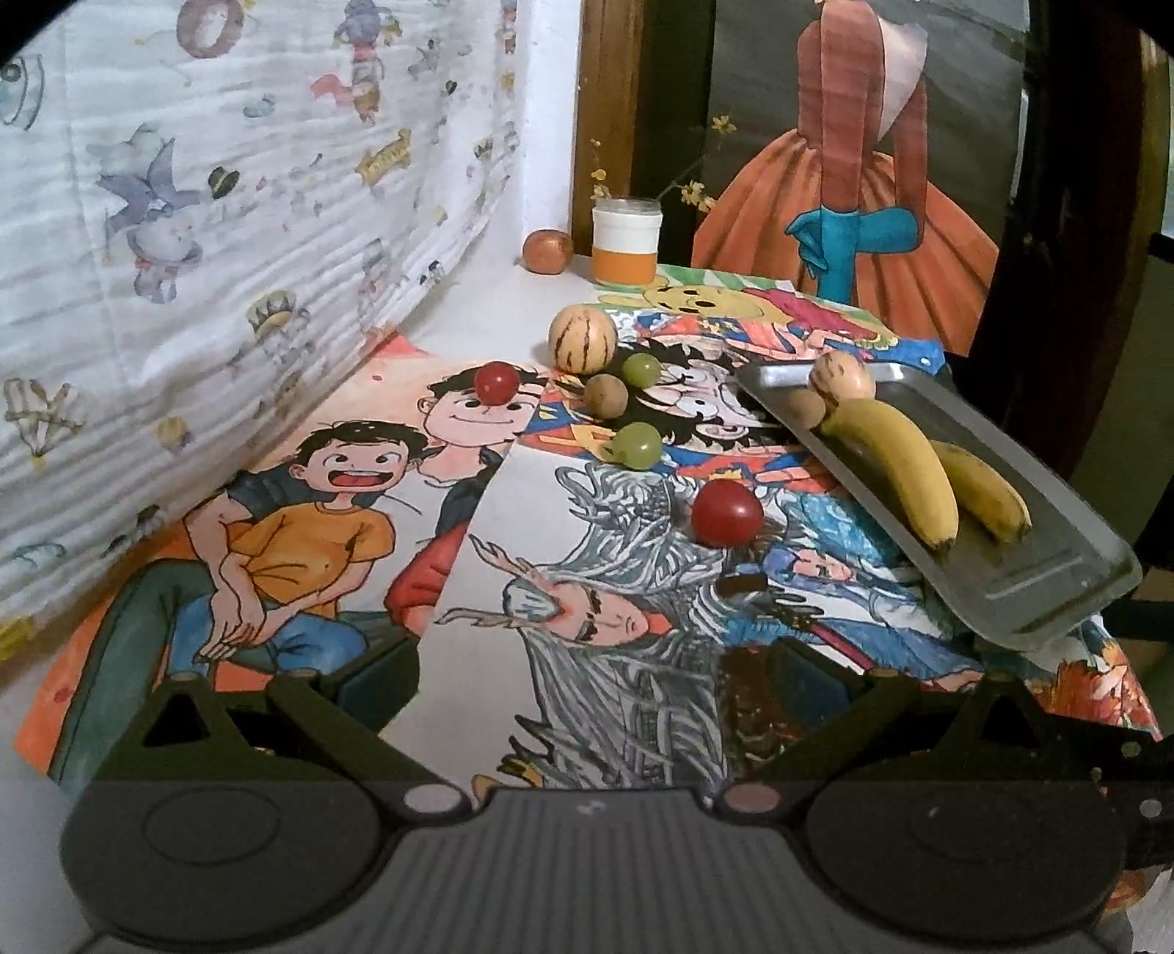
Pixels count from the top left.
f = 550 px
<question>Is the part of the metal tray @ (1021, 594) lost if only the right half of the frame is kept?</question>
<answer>No</answer>
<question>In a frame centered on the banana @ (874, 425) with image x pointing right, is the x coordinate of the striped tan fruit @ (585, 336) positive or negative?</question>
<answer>Negative</answer>
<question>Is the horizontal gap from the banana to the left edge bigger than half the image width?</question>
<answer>Yes</answer>
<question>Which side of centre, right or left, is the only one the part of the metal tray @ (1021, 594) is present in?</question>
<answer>Right</answer>
